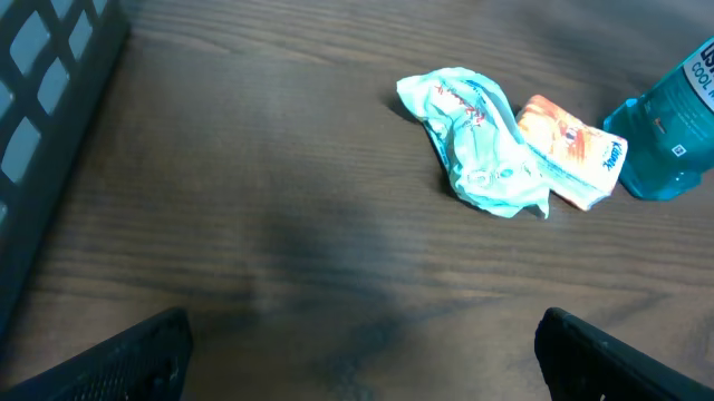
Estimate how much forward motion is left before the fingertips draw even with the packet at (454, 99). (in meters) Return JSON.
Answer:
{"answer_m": 0.160}
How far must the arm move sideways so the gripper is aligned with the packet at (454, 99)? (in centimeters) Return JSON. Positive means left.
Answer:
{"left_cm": -6.0}
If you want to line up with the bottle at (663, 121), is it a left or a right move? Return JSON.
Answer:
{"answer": "right"}
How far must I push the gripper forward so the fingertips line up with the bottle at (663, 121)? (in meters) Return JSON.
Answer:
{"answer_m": 0.167}
